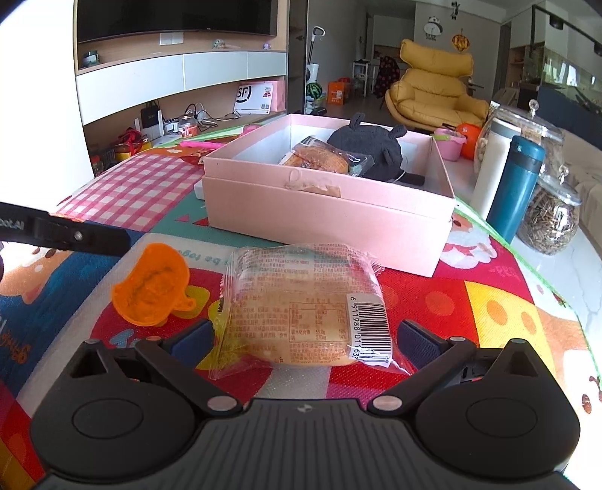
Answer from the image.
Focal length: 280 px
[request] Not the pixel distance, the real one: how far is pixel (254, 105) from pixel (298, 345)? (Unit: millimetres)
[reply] 2155
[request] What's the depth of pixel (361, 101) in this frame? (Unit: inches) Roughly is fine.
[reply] 154
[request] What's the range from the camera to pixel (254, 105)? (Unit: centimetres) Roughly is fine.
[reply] 190
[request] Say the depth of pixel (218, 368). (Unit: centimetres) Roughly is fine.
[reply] 14
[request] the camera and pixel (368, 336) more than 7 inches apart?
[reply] nope
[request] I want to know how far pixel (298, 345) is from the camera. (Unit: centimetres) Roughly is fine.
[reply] 12
